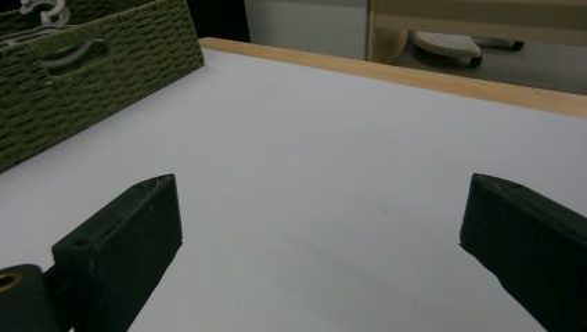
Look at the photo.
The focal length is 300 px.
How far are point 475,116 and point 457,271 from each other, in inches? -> Roughly 8.2 in.
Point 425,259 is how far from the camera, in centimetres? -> Roughly 22.3 cm.
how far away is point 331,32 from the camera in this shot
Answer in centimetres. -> Roughly 151.1 cm.
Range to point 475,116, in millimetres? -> Roughly 344 mm.
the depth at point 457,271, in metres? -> Roughly 0.213 m.
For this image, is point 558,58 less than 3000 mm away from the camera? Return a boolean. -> True
